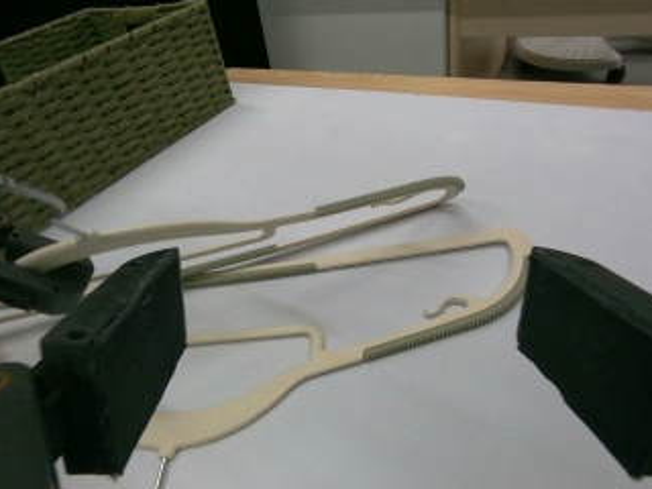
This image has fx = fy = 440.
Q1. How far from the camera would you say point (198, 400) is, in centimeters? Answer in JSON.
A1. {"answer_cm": 23.5}

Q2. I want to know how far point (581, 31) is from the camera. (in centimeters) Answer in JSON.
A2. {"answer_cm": 125.0}

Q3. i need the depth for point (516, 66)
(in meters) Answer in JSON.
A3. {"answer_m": 1.848}

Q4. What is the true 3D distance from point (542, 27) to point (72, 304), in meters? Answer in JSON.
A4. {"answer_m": 1.481}

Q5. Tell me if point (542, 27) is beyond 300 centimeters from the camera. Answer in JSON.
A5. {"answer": false}

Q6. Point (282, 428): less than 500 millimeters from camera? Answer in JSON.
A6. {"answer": true}

